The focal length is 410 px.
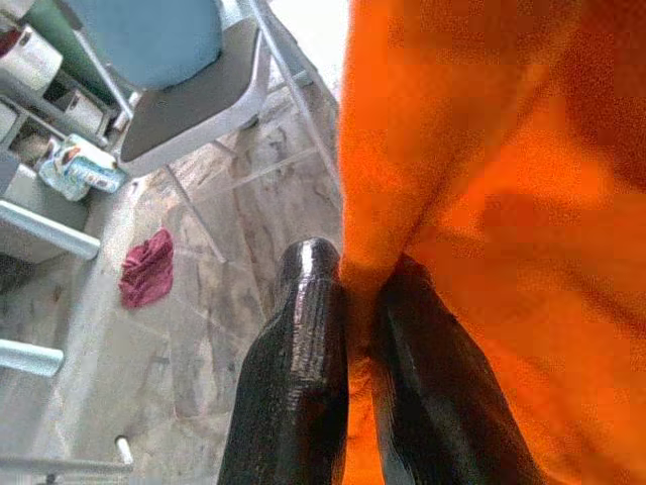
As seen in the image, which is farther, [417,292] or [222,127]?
[222,127]

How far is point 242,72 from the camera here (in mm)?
828

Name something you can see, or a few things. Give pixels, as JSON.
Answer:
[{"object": "small red cloth", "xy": [147, 280]}]

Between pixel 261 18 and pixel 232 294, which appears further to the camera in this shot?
pixel 232 294

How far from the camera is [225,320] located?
109.0 centimetres

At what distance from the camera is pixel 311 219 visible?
1.110m

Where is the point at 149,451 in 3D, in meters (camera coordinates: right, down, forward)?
(-0.440, 0.526, 1.016)

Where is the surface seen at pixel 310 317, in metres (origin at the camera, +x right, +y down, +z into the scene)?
(-0.002, 0.012, 0.065)

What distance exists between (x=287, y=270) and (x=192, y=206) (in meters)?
1.122

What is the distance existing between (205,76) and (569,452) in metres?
0.958

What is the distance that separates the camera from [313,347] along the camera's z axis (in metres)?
0.062

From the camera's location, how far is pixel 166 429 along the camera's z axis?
1022 millimetres

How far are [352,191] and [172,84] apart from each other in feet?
3.358

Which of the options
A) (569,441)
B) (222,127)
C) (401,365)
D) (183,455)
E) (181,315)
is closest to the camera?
(401,365)

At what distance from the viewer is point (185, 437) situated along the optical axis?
986mm

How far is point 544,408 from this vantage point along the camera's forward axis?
0.339 feet

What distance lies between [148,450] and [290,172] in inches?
33.01

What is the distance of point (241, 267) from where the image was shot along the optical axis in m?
1.149
